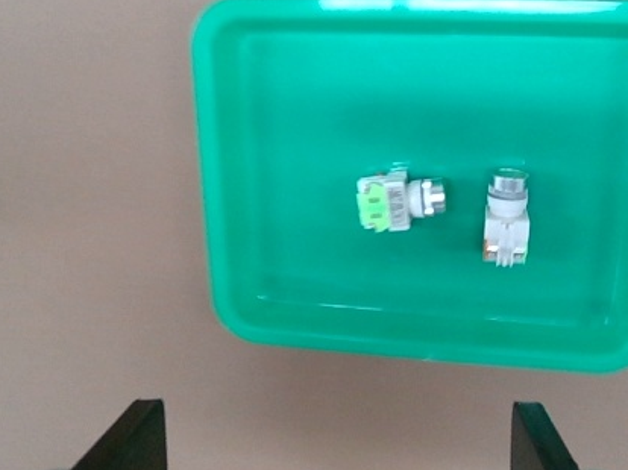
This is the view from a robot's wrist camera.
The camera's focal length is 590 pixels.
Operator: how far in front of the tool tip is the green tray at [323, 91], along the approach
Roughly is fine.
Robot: 28 cm
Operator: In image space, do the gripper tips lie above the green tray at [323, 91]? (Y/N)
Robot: N
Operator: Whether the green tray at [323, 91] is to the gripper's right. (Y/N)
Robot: N
